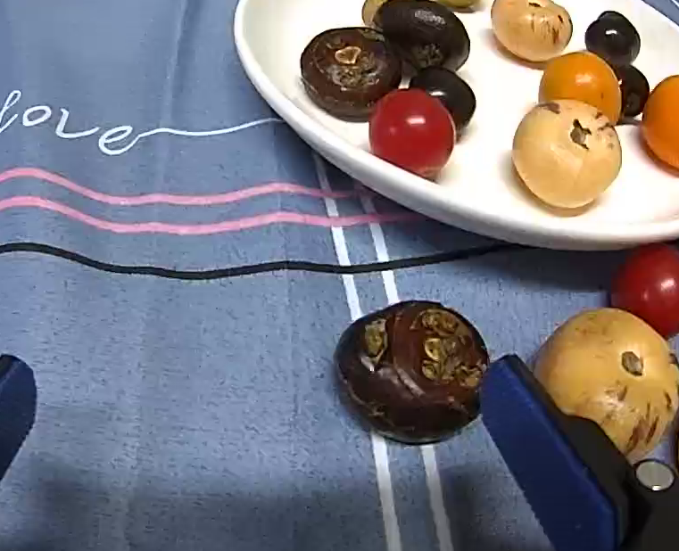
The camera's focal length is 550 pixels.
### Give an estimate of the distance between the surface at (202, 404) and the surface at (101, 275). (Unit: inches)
~2.2 inches

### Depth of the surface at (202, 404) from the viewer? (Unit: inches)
~5.7 inches

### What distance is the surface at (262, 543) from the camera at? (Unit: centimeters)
~12.5 centimeters

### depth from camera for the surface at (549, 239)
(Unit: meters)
~0.156 meters

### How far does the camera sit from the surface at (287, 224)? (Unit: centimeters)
~18.8 centimeters

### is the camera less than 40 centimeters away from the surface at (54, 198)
yes

